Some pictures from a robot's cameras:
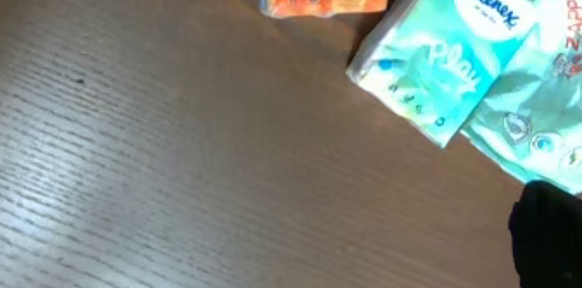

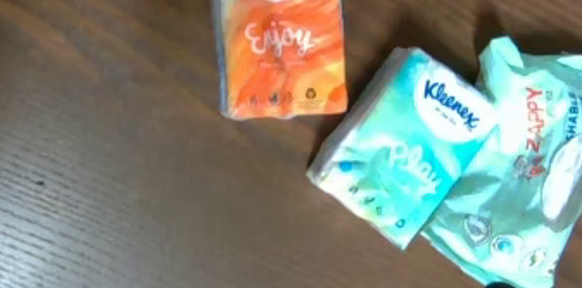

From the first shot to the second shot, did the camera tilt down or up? up
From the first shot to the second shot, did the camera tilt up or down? up
